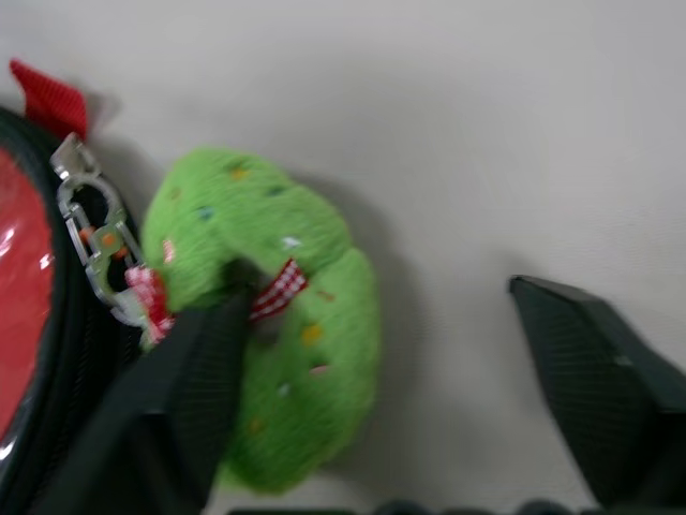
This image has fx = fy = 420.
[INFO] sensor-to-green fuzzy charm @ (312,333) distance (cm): 9
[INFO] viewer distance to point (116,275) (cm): 11
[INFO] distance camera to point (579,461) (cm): 8
